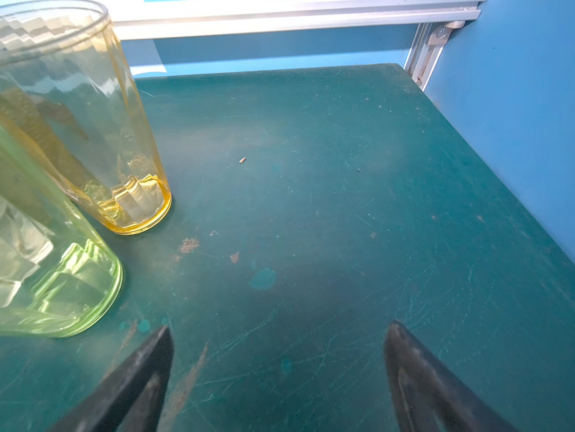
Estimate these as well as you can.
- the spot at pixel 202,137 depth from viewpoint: 10.8 in.
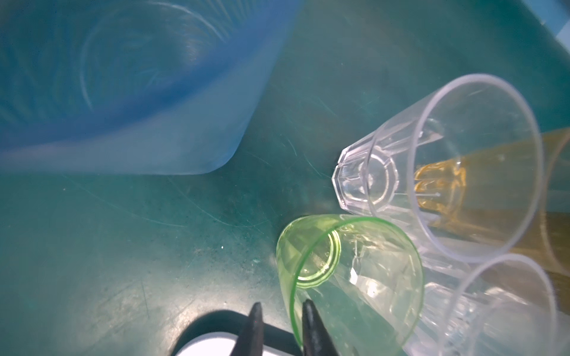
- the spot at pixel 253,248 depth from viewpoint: 6.3 in.
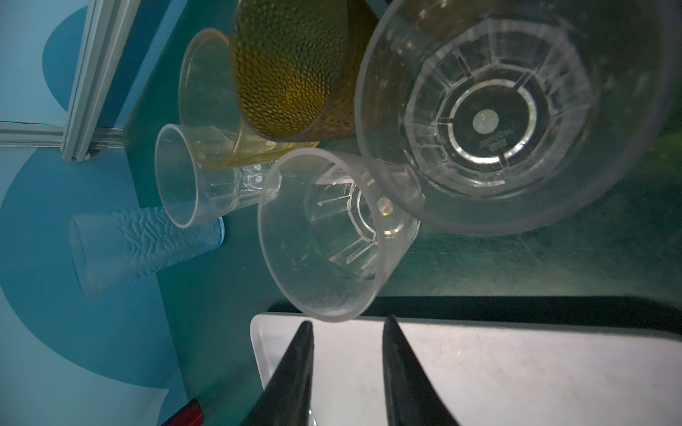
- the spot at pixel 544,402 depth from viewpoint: 5.7 in.
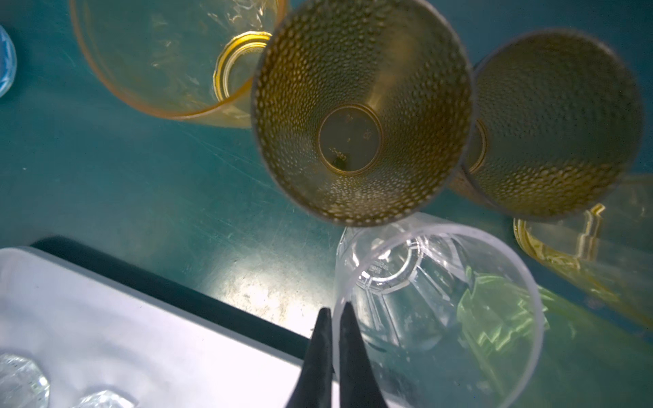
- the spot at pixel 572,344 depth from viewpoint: 6.9 in.
